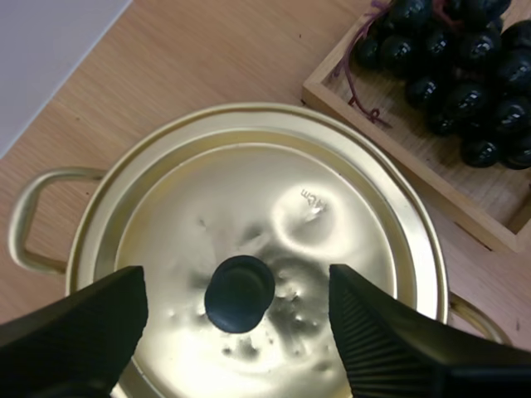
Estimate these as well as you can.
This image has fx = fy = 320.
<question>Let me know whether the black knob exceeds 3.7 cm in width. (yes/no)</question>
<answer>no</answer>
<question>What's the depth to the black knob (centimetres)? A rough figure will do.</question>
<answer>12</answer>
